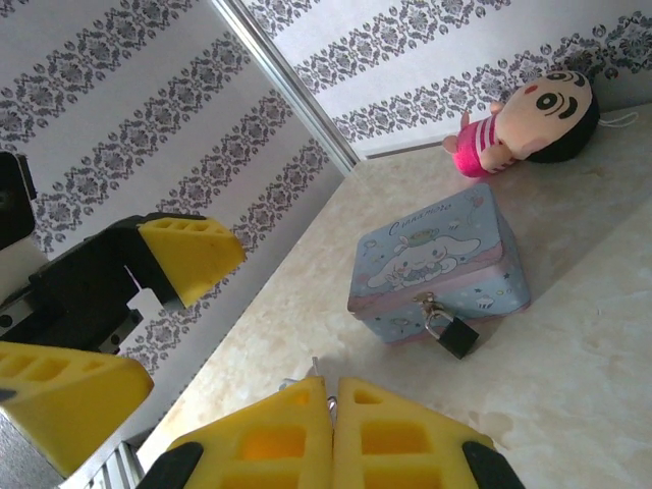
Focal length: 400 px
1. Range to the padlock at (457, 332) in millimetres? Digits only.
393
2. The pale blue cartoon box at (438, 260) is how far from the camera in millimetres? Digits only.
402
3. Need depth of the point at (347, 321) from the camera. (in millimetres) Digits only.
547
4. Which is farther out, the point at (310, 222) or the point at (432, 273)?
point at (310, 222)
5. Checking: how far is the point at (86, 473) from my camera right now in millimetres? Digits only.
689
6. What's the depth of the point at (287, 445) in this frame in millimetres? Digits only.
73
